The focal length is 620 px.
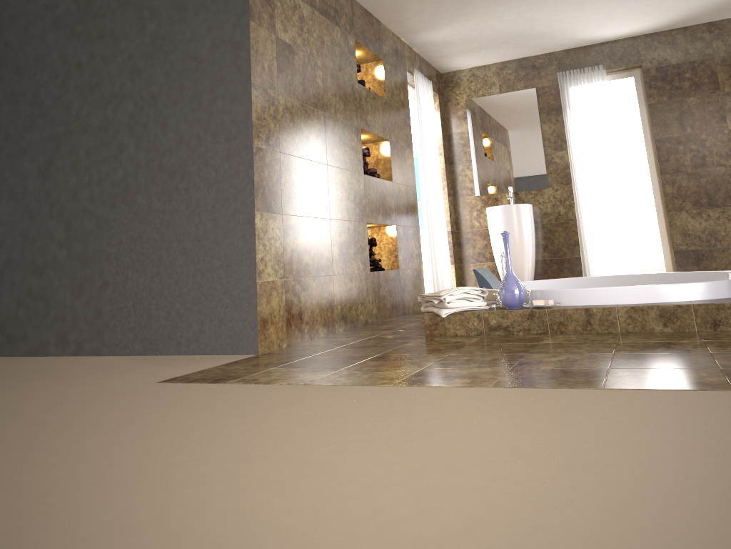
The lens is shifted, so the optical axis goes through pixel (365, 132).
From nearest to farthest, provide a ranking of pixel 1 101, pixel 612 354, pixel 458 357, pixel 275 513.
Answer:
pixel 275 513
pixel 612 354
pixel 458 357
pixel 1 101

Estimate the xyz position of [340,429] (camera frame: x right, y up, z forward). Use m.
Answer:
(-0.06, -0.74, 1.54)

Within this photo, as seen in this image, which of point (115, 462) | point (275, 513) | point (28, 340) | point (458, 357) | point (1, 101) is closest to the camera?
point (275, 513)

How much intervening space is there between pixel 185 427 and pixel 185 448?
0.75ft

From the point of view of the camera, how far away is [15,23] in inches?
170

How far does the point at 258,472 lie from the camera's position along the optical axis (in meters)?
1.25

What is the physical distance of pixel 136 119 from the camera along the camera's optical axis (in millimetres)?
3696

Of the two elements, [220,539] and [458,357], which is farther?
[458,357]

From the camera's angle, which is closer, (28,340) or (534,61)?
(28,340)

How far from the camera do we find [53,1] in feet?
13.8

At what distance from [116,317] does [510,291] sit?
7.25 feet

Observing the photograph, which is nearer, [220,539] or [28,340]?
[220,539]

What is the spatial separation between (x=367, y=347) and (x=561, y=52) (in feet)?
14.6

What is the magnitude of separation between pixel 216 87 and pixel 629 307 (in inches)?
96.2

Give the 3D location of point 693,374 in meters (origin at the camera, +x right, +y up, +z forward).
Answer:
(1.01, -0.75, 1.90)

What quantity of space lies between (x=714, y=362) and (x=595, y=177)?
14.0 ft

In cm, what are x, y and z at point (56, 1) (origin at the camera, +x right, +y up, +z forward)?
(-209, 88, 418)

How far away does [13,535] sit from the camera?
1012 mm

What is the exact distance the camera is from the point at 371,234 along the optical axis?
5137mm

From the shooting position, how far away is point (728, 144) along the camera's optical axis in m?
5.75

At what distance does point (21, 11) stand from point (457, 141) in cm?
436

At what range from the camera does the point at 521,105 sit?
660 cm

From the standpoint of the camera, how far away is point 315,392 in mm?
2030
